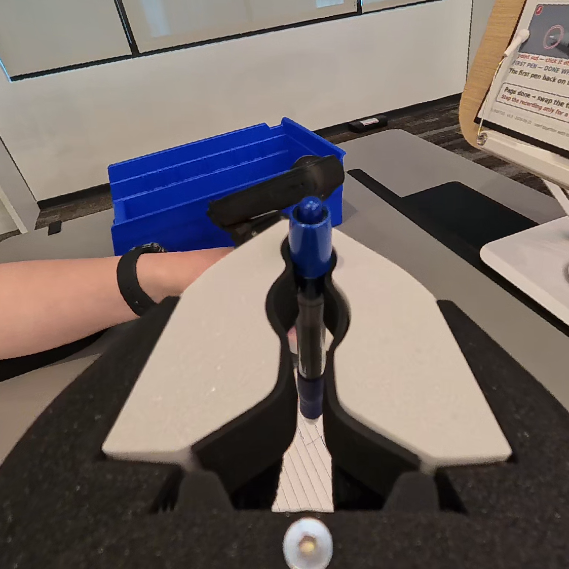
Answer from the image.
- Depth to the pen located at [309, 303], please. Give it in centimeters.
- 11.7 centimeters.
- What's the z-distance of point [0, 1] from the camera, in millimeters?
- 2197 millimeters.
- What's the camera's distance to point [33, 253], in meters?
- 0.643 meters.
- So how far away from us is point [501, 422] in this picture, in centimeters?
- 6.7 centimeters.
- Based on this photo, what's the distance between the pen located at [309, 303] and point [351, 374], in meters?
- 0.043 meters.
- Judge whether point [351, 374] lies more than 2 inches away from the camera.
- Yep.
